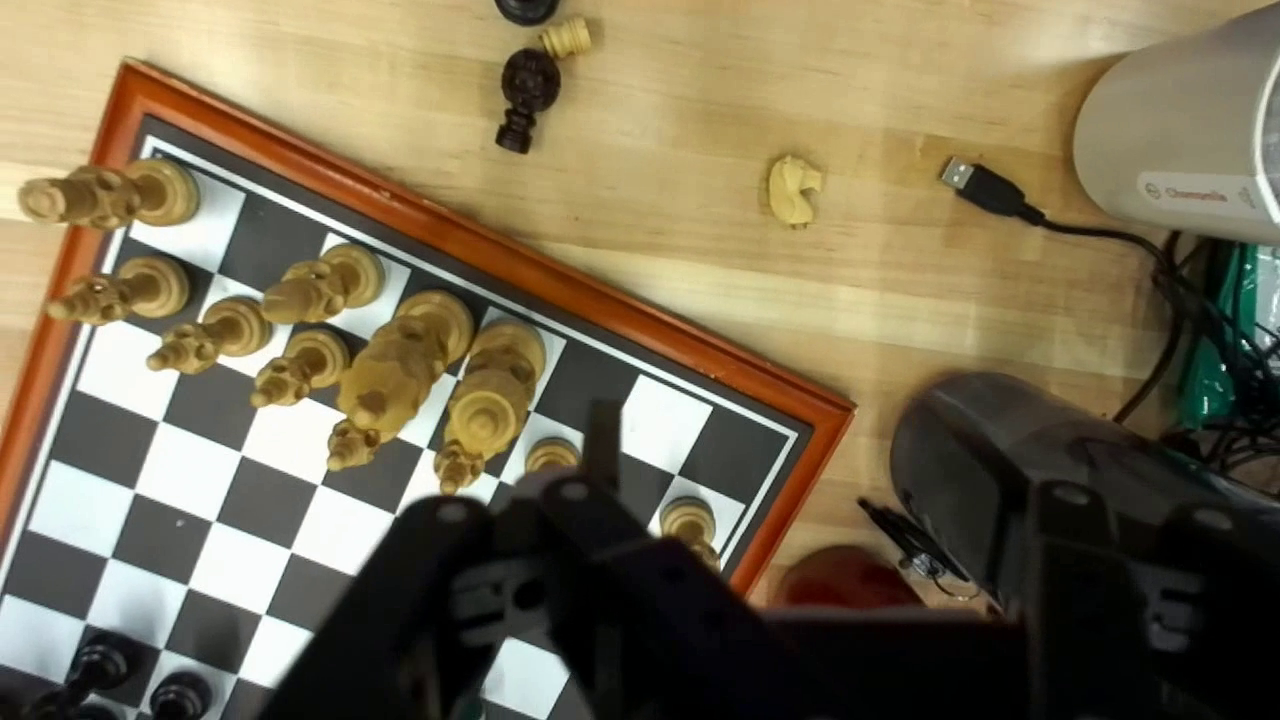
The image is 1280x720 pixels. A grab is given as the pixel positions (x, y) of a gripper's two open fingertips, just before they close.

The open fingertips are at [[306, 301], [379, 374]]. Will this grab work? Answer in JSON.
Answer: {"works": false, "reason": "misses"}

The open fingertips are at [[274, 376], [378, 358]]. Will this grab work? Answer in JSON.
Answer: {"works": false, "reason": "blocked"}

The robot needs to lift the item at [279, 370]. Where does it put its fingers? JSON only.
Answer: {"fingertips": [[277, 418], [310, 331]]}

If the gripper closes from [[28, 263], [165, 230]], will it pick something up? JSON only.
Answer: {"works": false, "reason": "slips"}

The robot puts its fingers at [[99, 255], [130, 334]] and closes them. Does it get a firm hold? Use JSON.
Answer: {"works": true}

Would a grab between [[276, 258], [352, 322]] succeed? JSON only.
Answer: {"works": true}

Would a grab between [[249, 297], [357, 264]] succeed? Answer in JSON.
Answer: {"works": true}

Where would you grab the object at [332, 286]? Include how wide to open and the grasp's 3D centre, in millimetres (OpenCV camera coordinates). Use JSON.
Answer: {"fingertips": [[250, 307], [365, 279]], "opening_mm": 46, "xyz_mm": [-130, -26, 286]}

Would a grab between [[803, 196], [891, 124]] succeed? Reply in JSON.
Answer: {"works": false, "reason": "finger_hits_object"}

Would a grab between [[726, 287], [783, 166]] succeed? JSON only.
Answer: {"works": false, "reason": "finger_hits_object"}

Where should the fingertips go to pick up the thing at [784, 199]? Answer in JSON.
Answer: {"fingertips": [[784, 250], [796, 135]]}

